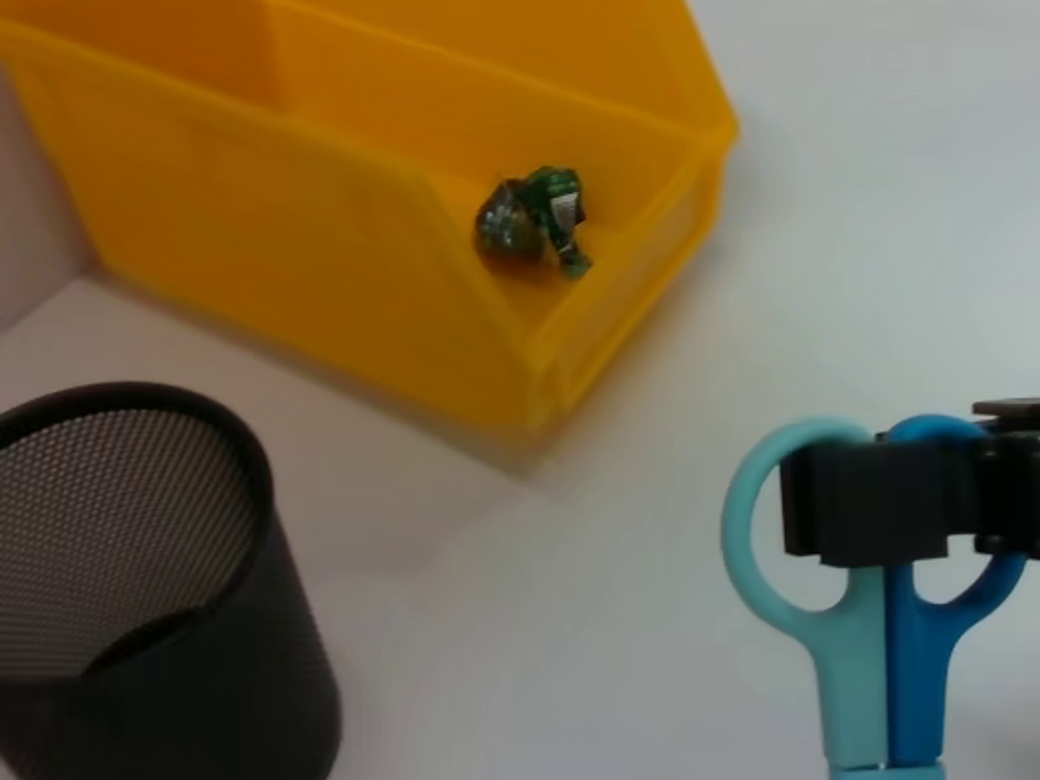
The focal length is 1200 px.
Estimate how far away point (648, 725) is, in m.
0.345
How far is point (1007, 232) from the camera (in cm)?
49.1
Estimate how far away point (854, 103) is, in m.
0.554
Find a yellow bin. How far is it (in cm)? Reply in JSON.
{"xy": [191, 96], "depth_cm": 34.7}
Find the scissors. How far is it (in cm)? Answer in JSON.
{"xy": [882, 648], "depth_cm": 22.9}
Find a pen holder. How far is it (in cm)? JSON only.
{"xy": [169, 697], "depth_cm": 25.6}
